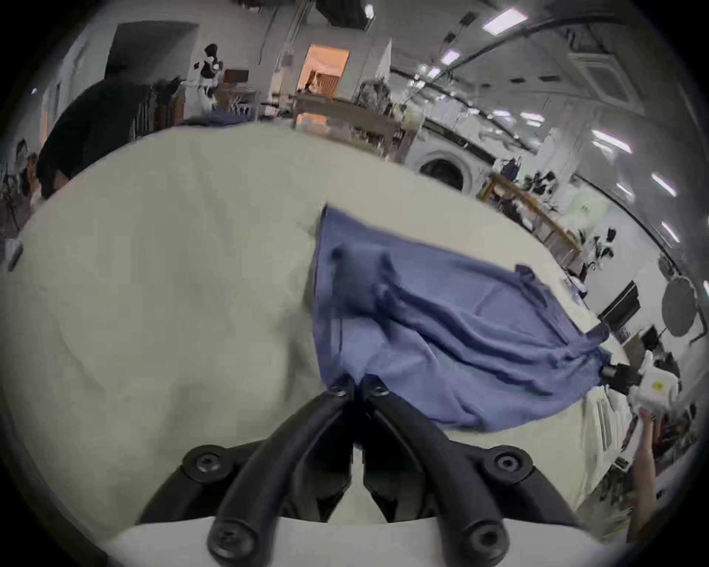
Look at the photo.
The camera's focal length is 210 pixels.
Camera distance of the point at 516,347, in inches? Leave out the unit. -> 7.7
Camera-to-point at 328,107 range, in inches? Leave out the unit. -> 42.0
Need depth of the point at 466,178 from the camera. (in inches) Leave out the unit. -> 48.9
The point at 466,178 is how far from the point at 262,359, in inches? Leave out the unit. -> 63.6
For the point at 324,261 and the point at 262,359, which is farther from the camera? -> point at 324,261
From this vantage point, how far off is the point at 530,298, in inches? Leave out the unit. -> 12.1
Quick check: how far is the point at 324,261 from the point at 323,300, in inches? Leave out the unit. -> 2.2
